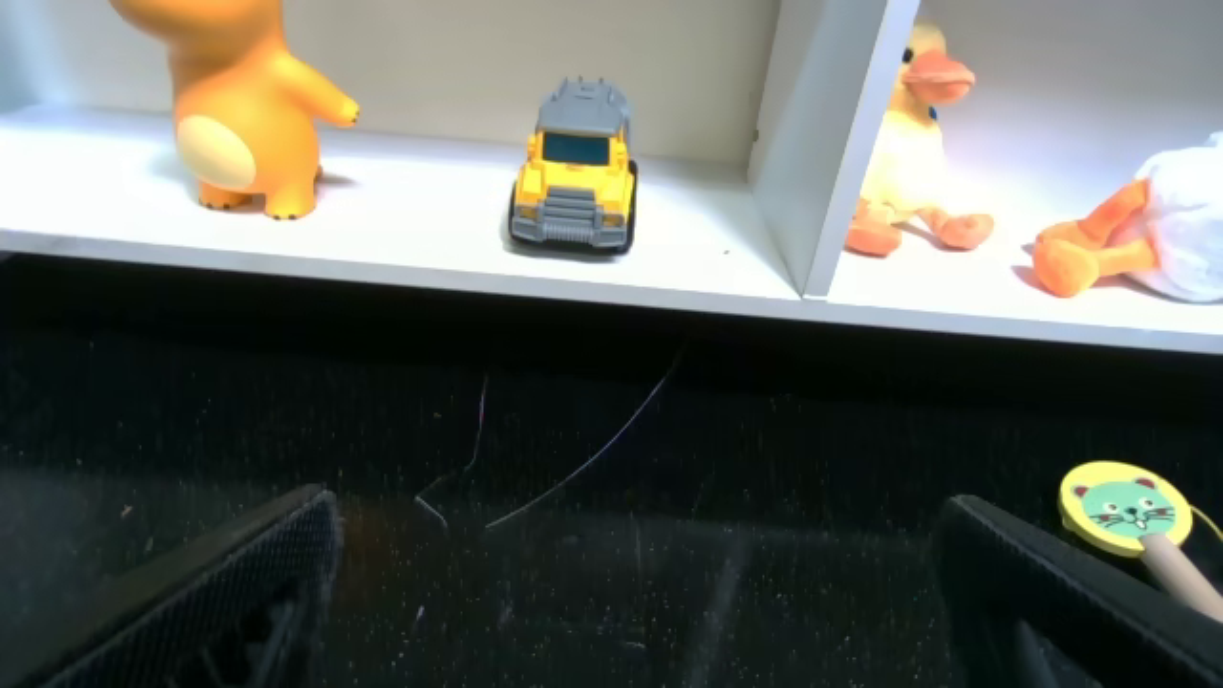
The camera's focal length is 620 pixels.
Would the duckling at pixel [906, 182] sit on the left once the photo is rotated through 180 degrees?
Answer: Yes.
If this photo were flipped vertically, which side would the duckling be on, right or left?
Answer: Right.
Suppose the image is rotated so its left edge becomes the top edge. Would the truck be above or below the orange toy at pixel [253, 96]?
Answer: Below.
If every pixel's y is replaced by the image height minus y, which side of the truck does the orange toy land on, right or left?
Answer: Left.
